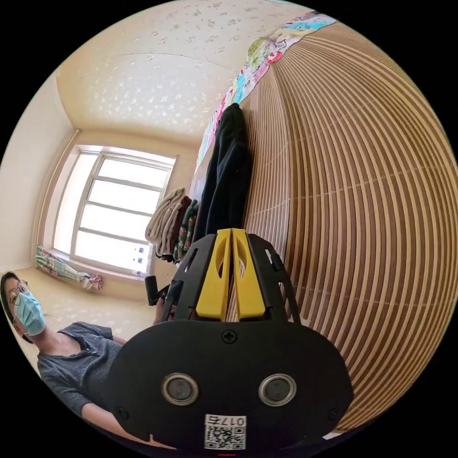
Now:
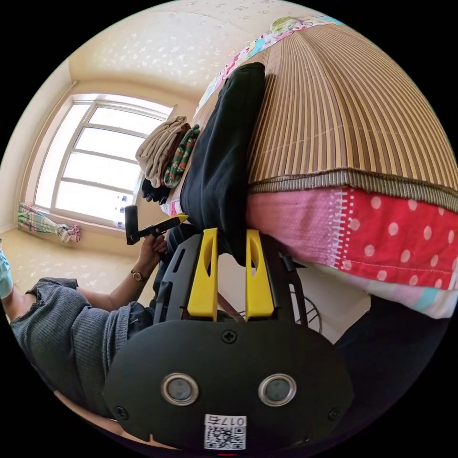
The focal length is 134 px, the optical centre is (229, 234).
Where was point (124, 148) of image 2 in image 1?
[135, 201]
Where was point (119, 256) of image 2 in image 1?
[139, 302]
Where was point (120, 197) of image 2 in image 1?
[137, 249]
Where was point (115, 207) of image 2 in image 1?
[133, 258]
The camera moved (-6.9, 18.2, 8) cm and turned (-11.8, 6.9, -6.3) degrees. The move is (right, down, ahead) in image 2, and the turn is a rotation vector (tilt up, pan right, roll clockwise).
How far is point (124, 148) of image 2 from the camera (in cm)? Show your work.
In image 1: (135, 201)
Lens distortion: too large to triangulate
Estimated depth ≈ 114.0 cm
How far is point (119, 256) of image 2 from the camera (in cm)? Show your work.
In image 1: (139, 302)
Lens distortion: too large to triangulate
Estimated depth ≈ 120.7 cm
